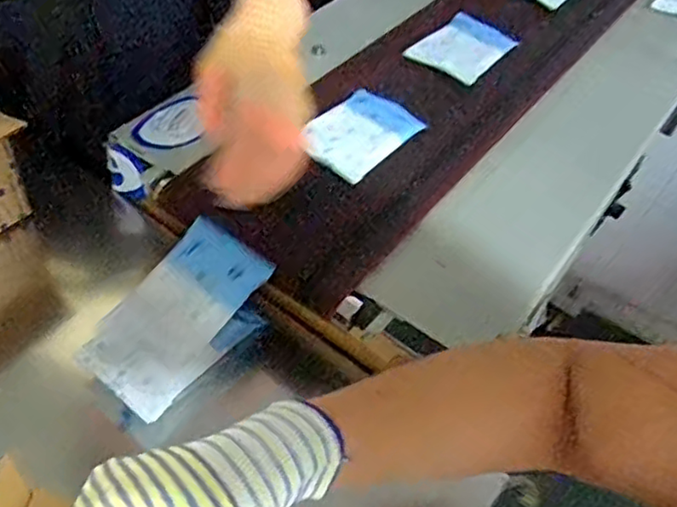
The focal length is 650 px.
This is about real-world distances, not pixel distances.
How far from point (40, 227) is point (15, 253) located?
0.09 meters

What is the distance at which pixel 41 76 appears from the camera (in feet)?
2.17

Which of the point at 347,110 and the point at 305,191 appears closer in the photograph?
the point at 305,191

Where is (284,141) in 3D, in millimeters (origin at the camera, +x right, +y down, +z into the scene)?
(-44, -89, 523)

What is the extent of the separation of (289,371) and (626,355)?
1.085ft

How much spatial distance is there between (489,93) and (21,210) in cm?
54.8

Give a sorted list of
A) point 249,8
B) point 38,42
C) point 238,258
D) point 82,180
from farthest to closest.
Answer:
point 82,180
point 38,42
point 238,258
point 249,8

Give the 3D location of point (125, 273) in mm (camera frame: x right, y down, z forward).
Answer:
(-265, 25, 782)

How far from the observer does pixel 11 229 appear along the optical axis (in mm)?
636

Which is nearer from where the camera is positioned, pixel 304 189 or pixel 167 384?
pixel 167 384

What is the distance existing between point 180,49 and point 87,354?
0.32 meters

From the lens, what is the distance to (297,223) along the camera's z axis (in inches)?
22.72

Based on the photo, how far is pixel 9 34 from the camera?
640 millimetres

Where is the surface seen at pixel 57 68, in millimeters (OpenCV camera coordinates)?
(-291, -192, 653)

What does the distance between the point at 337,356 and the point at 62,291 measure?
0.40 meters

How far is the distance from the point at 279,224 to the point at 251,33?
0.544 ft

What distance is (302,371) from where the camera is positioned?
0.63 meters

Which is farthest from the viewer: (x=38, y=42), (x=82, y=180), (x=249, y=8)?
(x=82, y=180)

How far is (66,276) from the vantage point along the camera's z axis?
78.4 cm

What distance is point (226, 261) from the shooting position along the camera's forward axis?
0.56 metres

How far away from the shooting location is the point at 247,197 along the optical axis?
0.56 metres

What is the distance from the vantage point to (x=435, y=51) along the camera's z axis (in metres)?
0.79

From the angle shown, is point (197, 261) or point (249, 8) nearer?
point (249, 8)
